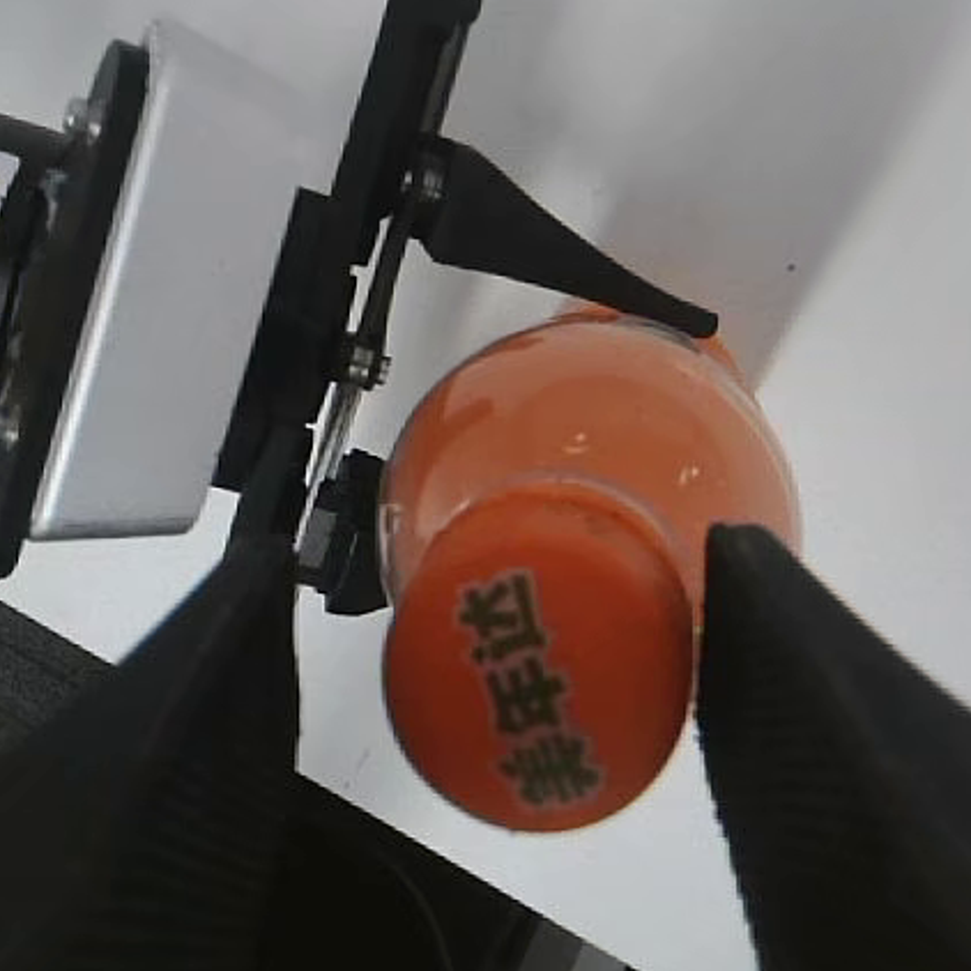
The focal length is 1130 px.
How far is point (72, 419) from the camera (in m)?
0.159
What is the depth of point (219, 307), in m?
0.163
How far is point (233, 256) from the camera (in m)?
0.163
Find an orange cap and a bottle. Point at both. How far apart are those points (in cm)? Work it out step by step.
Orange cap: at (539, 659), depth ≈ 10.7 cm
Bottle: at (560, 479), depth ≈ 12.2 cm
Difference in the image plane ≈ 1.6 cm
Depth difference = 12.2 - 10.7 = 1.5 cm
Distance = √(difference in the image plane² + depth difference²) = √(1.6² + 1.5²) = 2.2 cm
